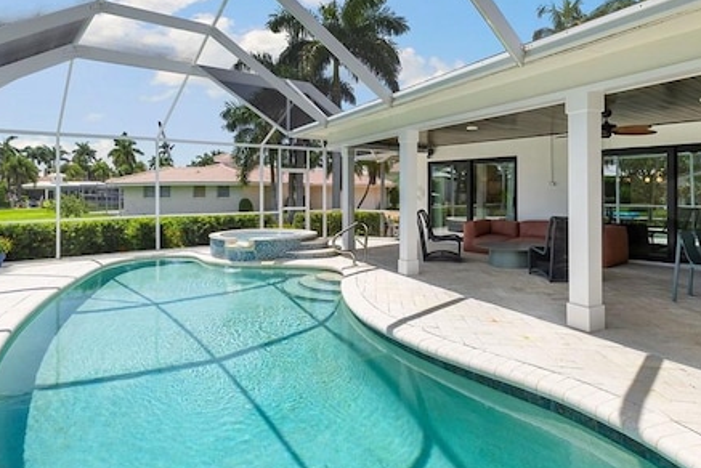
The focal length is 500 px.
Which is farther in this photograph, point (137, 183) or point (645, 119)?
point (137, 183)

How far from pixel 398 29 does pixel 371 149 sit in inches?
380

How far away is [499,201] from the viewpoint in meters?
14.1

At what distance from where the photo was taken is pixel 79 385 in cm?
530

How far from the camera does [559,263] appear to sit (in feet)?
29.8

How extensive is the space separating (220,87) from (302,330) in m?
8.70

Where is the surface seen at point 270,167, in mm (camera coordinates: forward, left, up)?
(28040, 4622, 3847)

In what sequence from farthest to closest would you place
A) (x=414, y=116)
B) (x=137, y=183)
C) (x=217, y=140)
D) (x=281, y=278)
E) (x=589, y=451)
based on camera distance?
(x=137, y=183), (x=217, y=140), (x=281, y=278), (x=414, y=116), (x=589, y=451)

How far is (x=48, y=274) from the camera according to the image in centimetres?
1045

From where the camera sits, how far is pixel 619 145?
1126cm

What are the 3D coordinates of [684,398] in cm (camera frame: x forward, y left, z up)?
(425, -265, -129)

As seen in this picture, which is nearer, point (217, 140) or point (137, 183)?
point (217, 140)

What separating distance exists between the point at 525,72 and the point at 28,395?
655 centimetres

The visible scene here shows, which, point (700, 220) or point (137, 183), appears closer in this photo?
point (700, 220)

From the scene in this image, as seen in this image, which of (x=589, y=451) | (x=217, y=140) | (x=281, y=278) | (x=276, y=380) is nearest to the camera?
(x=589, y=451)

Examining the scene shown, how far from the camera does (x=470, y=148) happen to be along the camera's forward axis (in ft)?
47.3

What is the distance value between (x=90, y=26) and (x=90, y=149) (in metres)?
63.7

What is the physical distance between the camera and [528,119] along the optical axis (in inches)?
363

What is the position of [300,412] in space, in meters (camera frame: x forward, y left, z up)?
(4.75, 0.47, -1.64)

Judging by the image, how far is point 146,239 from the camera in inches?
578

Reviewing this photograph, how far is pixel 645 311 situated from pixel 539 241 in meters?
4.85

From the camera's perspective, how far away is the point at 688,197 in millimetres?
10392

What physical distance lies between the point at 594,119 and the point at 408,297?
3744 mm
